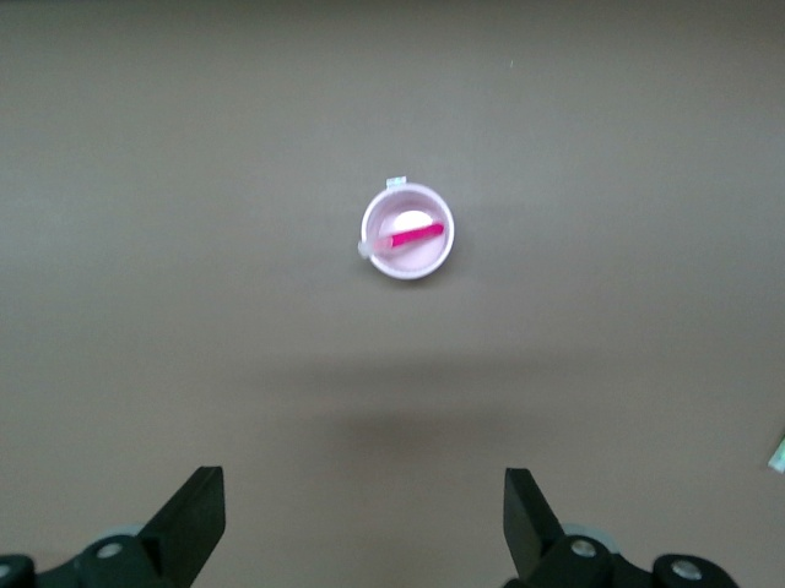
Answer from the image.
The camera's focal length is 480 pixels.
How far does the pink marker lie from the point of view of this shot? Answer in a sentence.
The camera is 487 mm from the pink marker.
